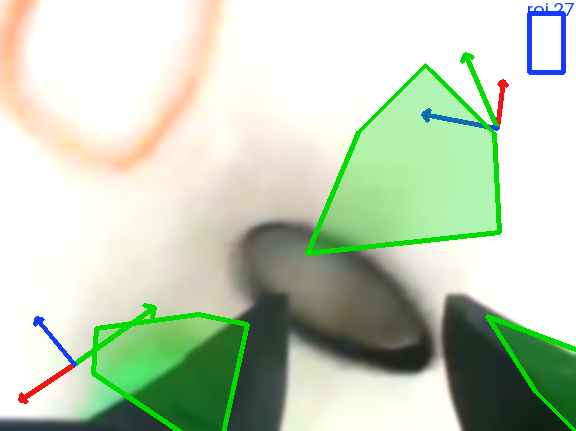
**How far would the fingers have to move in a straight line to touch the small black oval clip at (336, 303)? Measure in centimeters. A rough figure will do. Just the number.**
3

